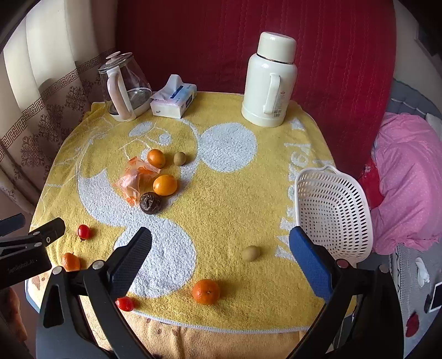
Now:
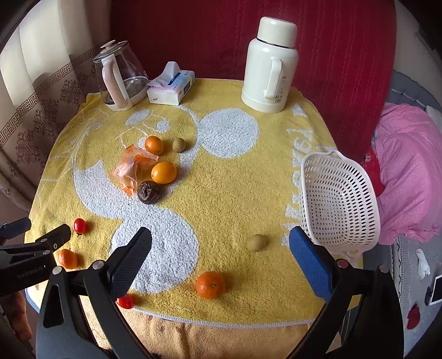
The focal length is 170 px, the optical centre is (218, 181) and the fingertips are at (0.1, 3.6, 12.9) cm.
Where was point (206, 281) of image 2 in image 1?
[202, 287]
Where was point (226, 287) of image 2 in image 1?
[221, 294]
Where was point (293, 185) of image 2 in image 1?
[288, 199]
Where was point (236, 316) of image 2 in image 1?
[229, 321]
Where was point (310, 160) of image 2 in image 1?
[305, 175]
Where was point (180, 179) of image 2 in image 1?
[180, 191]
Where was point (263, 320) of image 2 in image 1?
[256, 327]
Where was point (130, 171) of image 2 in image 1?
[133, 183]
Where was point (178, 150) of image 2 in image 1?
[179, 164]
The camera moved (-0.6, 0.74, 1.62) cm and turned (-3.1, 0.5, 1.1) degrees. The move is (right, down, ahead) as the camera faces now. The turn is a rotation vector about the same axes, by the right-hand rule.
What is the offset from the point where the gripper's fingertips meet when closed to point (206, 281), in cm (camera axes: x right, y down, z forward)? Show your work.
Same point in image 1: (202, 287)
Lens distortion: too large to triangulate
Depth by eye ≈ 19.1 cm
Right of the camera ≈ -1.5 cm
Down from the camera ≈ 12.9 cm
From the fingertips = (right, down, depth) - fingertips = (-1.5, 12.9, 19.1) - (0.1, 3.6, 12.9) = (-1.6, 9.3, 6.2) cm
If I closed now, would that point be between the fingertips? no
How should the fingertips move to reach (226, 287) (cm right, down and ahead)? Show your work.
Same point in image 1: (221, 294)
Lens distortion: too large to triangulate
Depth by eye ≈ 21.2 cm
Right of the camera ≈ 1.1 cm
Down from the camera ≈ 15.5 cm
From the fingertips = (right, down, depth) - fingertips = (1.1, 15.5, 21.2) - (0.1, 3.6, 12.9) = (1.0, 11.9, 8.3) cm
If I closed now, would that point be between the fingertips? no
